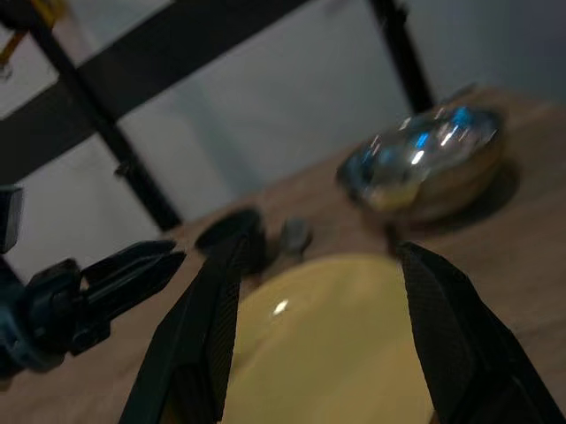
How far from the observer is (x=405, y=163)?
383 millimetres

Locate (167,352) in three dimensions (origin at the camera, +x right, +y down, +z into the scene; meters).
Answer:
(-0.021, 0.027, 0.066)

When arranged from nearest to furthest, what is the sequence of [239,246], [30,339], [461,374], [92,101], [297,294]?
[461,374] < [239,246] < [30,339] < [297,294] < [92,101]

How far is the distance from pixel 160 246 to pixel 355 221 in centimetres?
21.7

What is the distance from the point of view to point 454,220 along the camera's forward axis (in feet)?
1.035

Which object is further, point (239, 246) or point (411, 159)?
point (411, 159)

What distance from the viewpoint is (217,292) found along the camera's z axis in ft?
0.255

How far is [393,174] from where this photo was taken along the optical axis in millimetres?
383

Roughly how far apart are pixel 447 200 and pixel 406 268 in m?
0.245

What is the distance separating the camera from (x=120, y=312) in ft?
0.812

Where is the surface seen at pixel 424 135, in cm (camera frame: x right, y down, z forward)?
(15.3, -7.5, 38.5)

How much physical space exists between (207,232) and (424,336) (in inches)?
16.27

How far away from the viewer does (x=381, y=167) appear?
0.393 metres

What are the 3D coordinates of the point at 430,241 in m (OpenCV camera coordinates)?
(0.127, 0.032, 0.306)

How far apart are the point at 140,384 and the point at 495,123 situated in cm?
34.5

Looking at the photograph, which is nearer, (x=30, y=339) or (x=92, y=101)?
(x=30, y=339)

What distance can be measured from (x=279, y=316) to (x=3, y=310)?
0.200 metres

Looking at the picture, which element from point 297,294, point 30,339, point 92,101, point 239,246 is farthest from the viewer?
point 92,101

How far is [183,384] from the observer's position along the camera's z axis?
0.209 ft

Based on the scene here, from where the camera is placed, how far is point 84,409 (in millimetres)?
359

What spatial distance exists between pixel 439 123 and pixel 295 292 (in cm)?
23.1

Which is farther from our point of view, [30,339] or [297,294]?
[297,294]

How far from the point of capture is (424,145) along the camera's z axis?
14.91 inches
